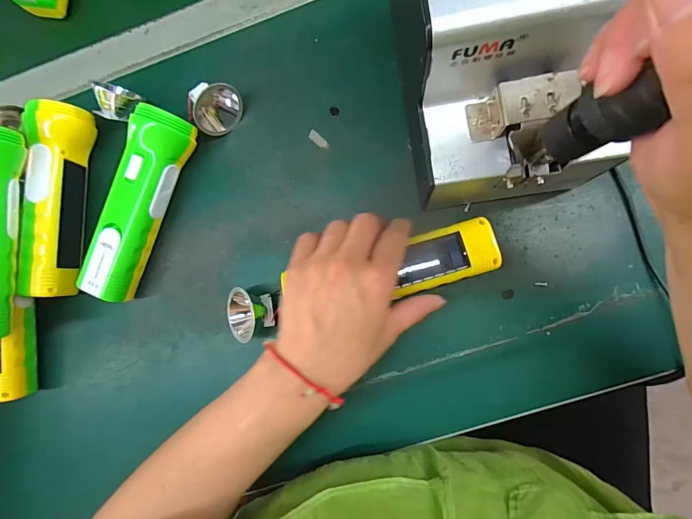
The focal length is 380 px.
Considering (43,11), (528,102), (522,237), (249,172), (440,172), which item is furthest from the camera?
(43,11)

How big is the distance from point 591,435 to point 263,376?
40.8 cm

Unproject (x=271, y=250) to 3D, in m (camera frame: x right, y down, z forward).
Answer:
(-0.066, -0.008, 0.338)

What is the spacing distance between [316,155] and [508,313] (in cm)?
21.4

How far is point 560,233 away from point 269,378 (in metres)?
0.26

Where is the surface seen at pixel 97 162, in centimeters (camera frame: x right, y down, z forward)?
(-23.8, -9.3, 36.5)

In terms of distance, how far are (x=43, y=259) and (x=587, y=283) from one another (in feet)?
1.47

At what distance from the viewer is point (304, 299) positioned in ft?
0.80

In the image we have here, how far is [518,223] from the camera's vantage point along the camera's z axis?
1.036 ft

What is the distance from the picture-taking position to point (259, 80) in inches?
13.85

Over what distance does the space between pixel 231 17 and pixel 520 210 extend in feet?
1.06

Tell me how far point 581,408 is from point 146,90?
58.0cm

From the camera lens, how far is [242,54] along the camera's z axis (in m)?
0.36

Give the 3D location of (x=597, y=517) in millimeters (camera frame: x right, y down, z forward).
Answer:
(145, 148, 219)

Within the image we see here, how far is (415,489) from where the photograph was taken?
0.781 ft

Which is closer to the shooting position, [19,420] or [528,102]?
[528,102]

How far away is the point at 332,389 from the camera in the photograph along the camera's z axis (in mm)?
230

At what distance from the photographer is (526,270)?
0.31 metres

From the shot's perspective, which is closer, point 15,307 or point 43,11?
point 15,307

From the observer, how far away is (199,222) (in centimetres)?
34.8

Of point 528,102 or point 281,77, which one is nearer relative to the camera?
point 528,102

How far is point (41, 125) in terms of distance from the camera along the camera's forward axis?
322 millimetres

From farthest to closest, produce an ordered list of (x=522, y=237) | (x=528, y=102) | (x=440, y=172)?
(x=522, y=237), (x=440, y=172), (x=528, y=102)
